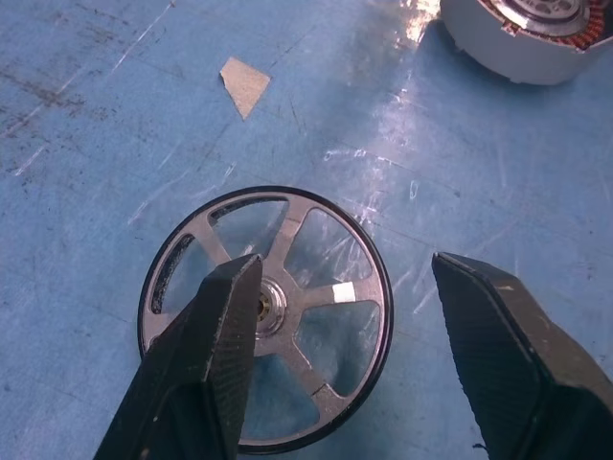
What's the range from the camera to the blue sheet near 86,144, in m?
approx. 0.162m
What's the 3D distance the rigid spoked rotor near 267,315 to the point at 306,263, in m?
approx. 0.031m
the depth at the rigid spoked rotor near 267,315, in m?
approx. 0.125m
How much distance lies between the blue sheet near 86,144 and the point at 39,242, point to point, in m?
approx. 0.047m
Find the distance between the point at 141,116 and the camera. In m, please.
approx. 0.170m
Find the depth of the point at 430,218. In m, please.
approx. 0.165m
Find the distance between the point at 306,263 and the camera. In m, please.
approx. 0.149m
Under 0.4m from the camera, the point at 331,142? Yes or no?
yes
